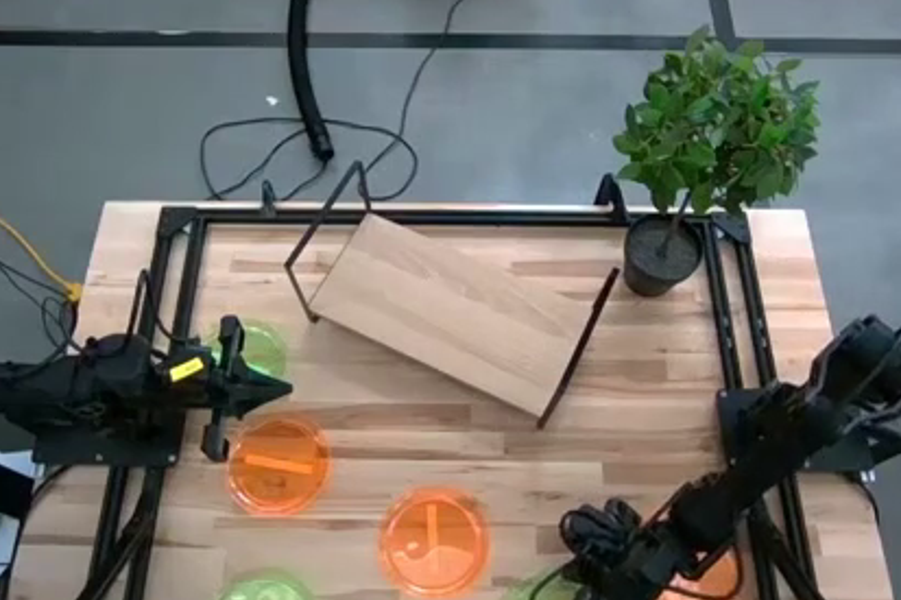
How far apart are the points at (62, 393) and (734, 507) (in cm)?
79.1
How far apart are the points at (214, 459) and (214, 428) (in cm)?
4.1
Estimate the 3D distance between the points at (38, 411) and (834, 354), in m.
0.962
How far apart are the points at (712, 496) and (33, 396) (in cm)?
81.8
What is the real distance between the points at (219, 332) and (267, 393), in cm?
10.0
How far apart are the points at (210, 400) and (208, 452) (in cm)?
7.1
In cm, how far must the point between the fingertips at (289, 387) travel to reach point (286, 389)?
0.7
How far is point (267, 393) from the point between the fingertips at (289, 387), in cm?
2.9
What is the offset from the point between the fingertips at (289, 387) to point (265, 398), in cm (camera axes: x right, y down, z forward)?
-3.0, 1.4, -0.3
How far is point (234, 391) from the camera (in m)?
0.853
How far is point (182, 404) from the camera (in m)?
0.861
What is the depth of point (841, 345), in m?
0.688
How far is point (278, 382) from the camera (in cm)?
87.7
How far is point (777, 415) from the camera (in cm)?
89.0
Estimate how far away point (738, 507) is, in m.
0.738
